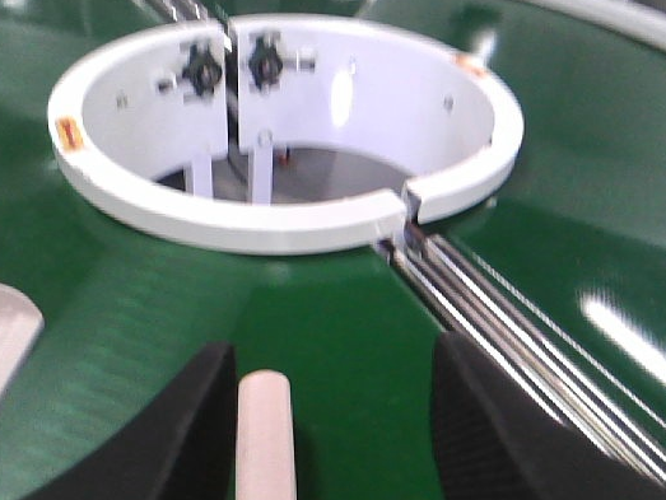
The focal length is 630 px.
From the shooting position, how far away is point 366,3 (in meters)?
1.310

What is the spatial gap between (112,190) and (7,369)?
219 millimetres

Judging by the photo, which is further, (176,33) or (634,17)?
(634,17)

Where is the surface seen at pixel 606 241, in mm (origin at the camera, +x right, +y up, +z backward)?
(318, 11, -738)

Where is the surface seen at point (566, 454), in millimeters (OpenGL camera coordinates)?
(30, -27, -84)

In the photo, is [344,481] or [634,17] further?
[634,17]

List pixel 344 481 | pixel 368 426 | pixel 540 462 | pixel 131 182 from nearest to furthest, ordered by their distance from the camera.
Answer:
pixel 540 462 → pixel 344 481 → pixel 368 426 → pixel 131 182

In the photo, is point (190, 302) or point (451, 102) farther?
point (451, 102)

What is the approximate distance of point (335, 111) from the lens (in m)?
1.135

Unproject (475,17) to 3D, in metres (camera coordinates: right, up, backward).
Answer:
(0.298, 0.487, -1.302)

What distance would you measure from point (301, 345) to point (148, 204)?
0.741 ft

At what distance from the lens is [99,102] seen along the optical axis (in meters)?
0.865

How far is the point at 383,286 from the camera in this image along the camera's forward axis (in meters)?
0.643

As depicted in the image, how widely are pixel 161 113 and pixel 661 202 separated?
0.736 m

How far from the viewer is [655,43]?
124.5cm

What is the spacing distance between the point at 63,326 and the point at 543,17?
3.838ft

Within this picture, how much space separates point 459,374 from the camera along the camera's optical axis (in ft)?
0.345

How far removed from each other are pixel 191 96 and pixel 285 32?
0.198 metres

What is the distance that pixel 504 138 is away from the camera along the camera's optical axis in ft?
2.693

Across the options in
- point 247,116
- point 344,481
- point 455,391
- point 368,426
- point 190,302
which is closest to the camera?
point 455,391

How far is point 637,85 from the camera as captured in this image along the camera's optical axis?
1094 mm

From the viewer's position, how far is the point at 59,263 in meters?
0.628

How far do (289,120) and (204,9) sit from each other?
0.284 meters
